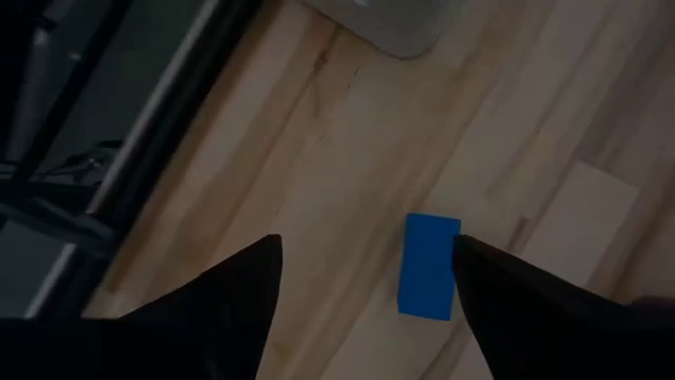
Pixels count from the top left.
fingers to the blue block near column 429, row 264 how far 4.2 inches
